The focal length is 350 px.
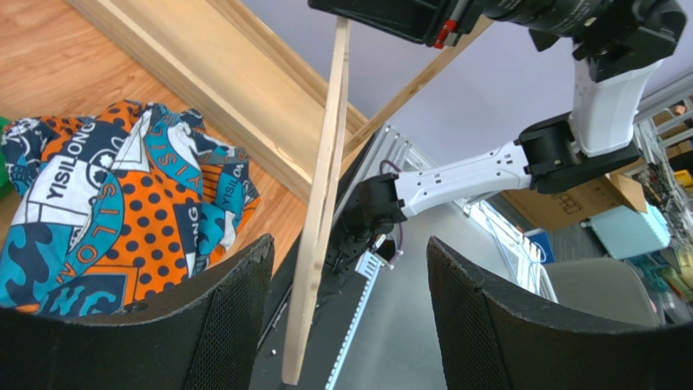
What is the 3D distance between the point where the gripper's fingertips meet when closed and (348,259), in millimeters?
488

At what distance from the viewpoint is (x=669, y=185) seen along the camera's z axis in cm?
328.5

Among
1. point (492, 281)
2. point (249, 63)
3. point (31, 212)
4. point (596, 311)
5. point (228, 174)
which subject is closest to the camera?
point (492, 281)

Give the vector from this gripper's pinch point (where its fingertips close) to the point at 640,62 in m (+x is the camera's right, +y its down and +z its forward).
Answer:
(0.245, -0.134, 0.144)

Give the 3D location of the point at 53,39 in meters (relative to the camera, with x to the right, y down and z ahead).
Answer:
(-0.445, -0.237, 0.519)

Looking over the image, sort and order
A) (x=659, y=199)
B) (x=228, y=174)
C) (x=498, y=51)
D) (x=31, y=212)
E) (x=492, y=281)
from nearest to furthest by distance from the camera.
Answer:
1. (x=492, y=281)
2. (x=31, y=212)
3. (x=228, y=174)
4. (x=498, y=51)
5. (x=659, y=199)

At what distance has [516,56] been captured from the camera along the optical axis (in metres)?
0.648

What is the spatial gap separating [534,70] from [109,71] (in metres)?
0.732

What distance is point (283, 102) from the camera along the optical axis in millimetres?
708

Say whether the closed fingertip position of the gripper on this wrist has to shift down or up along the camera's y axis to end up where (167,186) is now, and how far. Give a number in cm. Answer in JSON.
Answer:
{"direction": "up", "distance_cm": 3.3}

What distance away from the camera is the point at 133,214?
1.268ft

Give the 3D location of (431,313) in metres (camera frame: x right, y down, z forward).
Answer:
(0.158, 0.227, 0.694)

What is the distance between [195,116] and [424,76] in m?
0.362

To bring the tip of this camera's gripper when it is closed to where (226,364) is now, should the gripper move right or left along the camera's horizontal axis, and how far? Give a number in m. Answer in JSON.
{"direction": "left", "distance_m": 0.033}

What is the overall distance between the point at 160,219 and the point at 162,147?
98 mm

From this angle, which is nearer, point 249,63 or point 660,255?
point 249,63

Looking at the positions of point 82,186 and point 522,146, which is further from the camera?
point 522,146

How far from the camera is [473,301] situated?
9.1 cm

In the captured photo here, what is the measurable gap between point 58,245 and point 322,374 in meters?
0.377

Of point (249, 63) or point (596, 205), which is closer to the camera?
point (249, 63)

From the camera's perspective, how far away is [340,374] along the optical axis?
543mm

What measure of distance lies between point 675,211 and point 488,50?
3.723 metres

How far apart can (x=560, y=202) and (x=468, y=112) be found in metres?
2.032

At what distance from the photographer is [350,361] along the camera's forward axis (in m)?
0.561

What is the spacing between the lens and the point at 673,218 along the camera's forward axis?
10.476 ft

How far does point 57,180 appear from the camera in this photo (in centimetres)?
34.7

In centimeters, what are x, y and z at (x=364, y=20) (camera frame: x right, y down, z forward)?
(0.8, -11.3, 22.3)
